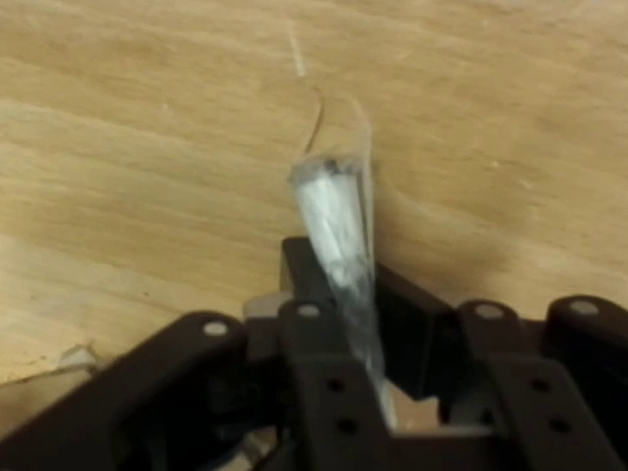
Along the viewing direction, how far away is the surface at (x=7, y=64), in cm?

Somewhere near 15.7 cm.

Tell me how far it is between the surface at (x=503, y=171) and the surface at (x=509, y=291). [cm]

3.1 cm or so.

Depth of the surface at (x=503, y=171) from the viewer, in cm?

14.8 cm or so.

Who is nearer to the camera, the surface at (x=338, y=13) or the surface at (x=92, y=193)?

That's the surface at (x=338, y=13).

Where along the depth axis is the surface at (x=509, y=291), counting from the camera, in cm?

16.0 cm, roughly.

